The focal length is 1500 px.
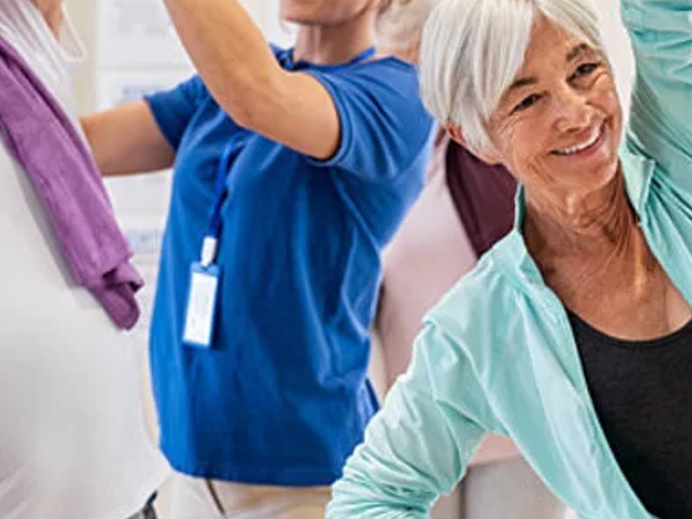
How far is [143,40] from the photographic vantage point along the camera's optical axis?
140 inches

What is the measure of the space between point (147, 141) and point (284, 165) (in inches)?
13.9

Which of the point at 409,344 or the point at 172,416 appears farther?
the point at 409,344

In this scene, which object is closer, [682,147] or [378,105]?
[682,147]

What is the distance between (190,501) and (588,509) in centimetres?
93

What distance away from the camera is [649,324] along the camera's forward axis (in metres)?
1.59

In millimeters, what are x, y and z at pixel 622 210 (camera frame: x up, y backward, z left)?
(53, -1640, -304)

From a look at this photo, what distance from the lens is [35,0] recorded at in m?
2.12

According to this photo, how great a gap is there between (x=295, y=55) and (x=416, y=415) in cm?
98

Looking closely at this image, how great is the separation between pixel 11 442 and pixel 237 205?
0.56 meters

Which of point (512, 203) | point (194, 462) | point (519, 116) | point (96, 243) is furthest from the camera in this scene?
point (512, 203)

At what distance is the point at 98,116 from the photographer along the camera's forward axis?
8.27 ft

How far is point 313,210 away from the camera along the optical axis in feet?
7.54

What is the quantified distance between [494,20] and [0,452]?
0.84m

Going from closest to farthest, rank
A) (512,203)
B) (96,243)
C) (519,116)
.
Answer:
1. (519,116)
2. (96,243)
3. (512,203)

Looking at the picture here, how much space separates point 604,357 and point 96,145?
1.18m

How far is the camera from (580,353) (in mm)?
1587

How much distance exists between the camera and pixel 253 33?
2065 mm

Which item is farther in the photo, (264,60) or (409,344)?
(409,344)

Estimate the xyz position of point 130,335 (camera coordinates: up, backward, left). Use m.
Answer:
(-0.10, -2.10, 0.30)

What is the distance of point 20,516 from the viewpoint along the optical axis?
1899mm

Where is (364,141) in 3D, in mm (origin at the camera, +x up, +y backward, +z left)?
(176, -2241, -27)

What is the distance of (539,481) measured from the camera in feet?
9.27
